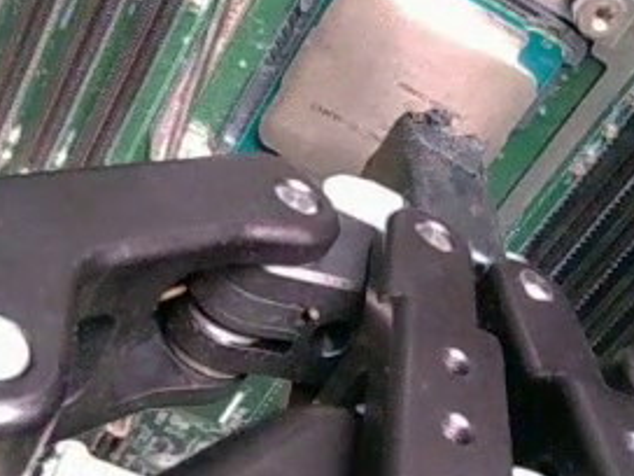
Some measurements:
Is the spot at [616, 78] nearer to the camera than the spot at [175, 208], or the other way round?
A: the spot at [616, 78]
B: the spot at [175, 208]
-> B
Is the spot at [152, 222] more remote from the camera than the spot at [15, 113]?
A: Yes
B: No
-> B
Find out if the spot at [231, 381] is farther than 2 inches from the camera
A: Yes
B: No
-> A
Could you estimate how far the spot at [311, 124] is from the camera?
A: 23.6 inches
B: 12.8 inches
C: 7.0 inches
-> C
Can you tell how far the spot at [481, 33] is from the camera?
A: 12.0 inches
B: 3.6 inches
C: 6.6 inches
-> C
